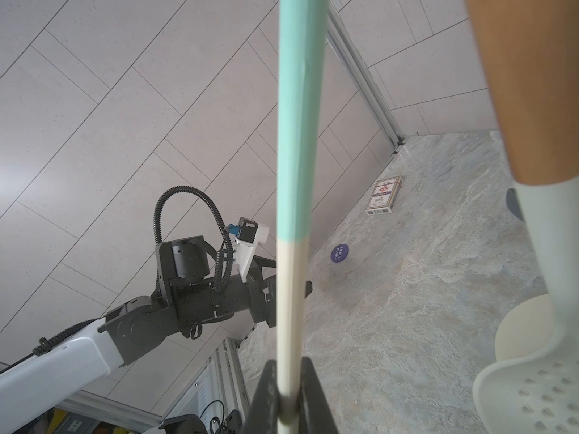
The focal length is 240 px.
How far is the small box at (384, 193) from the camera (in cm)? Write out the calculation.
Physical span: about 9.4 cm
Endpoints: (377, 213), (390, 178)
Span in the image = sqrt((390 - 377)^2 + (213 - 178)^2) = 37 px
Depth = focal length * physical span / span in the image = 240 * 9.4 / 37 = 61.0 cm
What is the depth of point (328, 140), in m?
0.664
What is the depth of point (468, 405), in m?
0.279
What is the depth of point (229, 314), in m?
0.396
